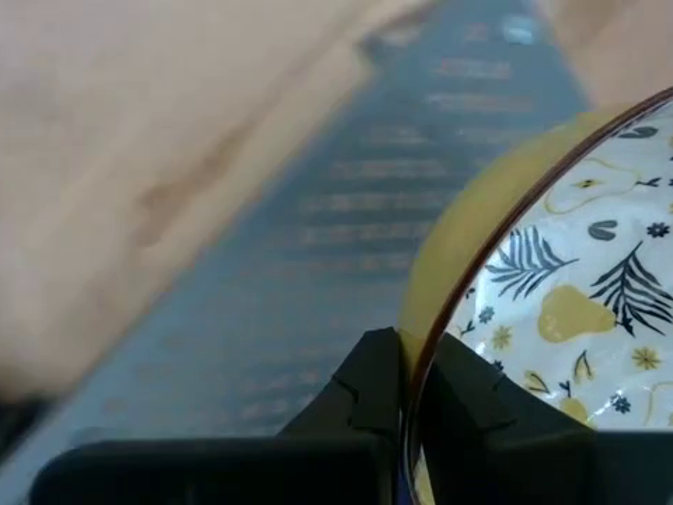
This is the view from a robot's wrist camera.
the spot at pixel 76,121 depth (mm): 264
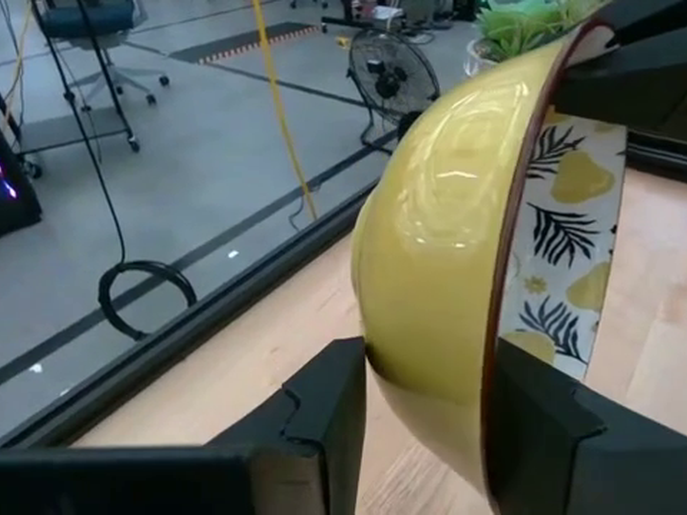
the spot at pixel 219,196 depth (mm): 2186
